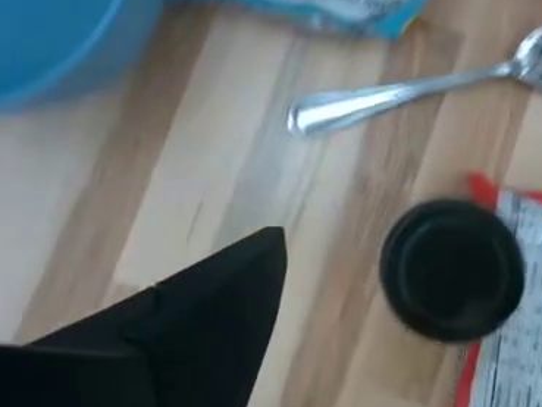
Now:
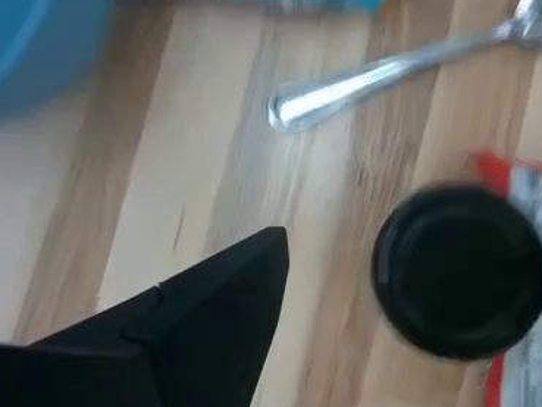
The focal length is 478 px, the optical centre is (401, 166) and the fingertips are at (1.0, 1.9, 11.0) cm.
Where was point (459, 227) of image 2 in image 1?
[454, 237]
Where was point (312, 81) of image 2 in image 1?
[329, 96]
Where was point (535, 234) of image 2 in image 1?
[516, 249]
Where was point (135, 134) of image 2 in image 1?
[164, 129]
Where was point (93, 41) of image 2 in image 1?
[141, 43]
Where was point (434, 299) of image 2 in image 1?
[428, 293]
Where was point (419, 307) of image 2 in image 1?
[418, 302]
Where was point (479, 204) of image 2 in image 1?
[473, 218]
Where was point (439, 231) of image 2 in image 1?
[438, 237]
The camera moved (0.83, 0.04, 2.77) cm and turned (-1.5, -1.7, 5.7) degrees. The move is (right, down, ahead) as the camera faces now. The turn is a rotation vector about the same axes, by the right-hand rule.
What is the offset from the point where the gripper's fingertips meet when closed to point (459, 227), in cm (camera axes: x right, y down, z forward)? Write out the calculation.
Same point in image 1: (454, 237)
Lens distortion: small
Without the rotation = (454, 237) rotated by (1.5, 1.7, -5.7) degrees = (474, 218)
Disparity in x = 474 − 459 = 15 px
Pixels from centre = 474 − 401 = 73 px
Depth = (focal length × move right − pixels from centre × move ahead) / disparity = (478 × 0.83 − 73 × 2.77) / 15 = (396.74 − 202.21) / 15 = 194.53 / 15 = 13.0 cm
Right of the camera = (x − centre x) × depth / focal length = (459 − 401) × 13.0 / 478 = 1.6 cm
Down from the camera = (y − centre y) × depth / focal length = (227 − 166) × 13.0 / 478 = 1.7 cm
Offset = (right, down, depth) − fingertips = (1.6, 1.7, 13.0) − (1.0, 1.9, 11.0) = (0.6, -0.2, 2.0) cm
Would the fingertips close on that exact spot? no
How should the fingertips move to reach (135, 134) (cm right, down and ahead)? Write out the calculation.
Same point in image 1: (164, 129)
Lens distortion: small
Without the rotation = (164, 129) rotated by (1.5, 1.7, -5.7) degrees = (178, 140)
Disparity in x = 178 − 135 = 43 px
Pixels from centre = 178 − 401 = -223 px
Depth = (focal length × move right − pixels from centre × move ahead) / disparity = (478 × 0.83 − (-223) × 2.77) / 43 = (396.74 − (-617.71)) / 43 = 1014.45 / 43 = 23.6 cm
Right of the camera = (x − centre x) × depth / focal length = (135 − 401) × 23.6 / 478 = -13.1 cm
Down from the camera = (y − centre y) × depth / focal length = (134 − 166) × 23.6 / 478 = -1.6 cm
Offset = (right, down, depth) − fingertips = (-13.1, -1.6, 23.6) − (1.0, 1.9, 11.0) = (-14.1, -3.5, 12.6) cm
Would the fingertips close on that exact spot? no
